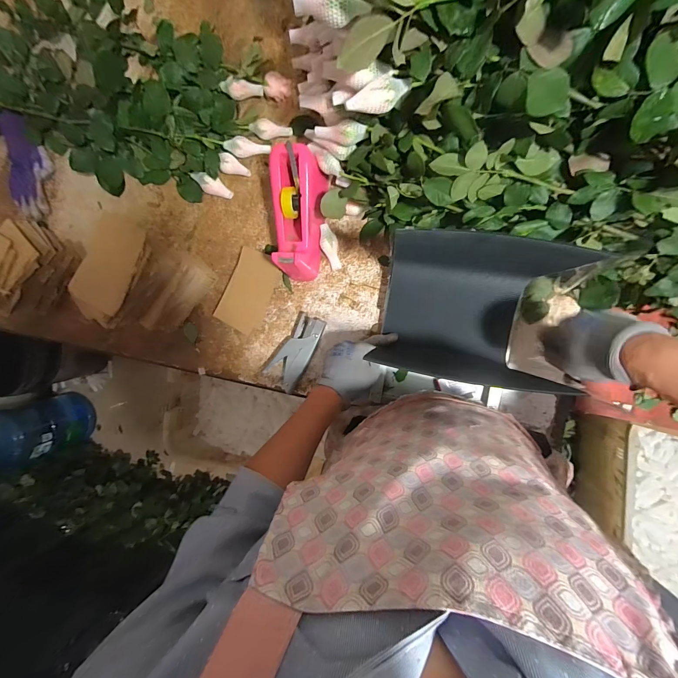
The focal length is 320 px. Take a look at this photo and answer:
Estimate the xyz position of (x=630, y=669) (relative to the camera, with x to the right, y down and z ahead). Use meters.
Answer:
(0.134, 0.152, 0.148)

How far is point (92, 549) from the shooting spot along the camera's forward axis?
123.0 cm

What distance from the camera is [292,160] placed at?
501 mm

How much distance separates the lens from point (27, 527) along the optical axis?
3.584ft

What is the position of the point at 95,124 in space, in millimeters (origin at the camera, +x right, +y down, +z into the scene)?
(-430, -379, 568)

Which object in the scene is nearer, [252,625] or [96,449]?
[252,625]

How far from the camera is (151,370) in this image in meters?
1.699

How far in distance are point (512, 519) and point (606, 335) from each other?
0.236 metres

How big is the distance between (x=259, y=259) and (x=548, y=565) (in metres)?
0.578

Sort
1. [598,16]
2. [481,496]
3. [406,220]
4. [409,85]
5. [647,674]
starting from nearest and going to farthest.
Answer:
[647,674] → [481,496] → [598,16] → [409,85] → [406,220]

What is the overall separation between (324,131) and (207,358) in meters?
0.455

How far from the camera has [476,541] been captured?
7.80 inches

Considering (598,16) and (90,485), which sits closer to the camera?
(598,16)

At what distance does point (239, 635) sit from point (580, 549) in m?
0.212

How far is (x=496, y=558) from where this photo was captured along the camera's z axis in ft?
0.619

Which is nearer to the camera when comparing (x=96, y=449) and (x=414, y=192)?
(x=414, y=192)

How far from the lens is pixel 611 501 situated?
1069 mm

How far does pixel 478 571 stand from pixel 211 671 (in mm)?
149

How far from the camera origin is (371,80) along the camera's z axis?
0.381 metres

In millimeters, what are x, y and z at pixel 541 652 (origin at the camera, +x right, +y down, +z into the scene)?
(92, 143, 146)

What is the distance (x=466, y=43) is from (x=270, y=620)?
0.509 m

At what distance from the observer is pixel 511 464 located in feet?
0.956

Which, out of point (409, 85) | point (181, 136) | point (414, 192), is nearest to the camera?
point (409, 85)
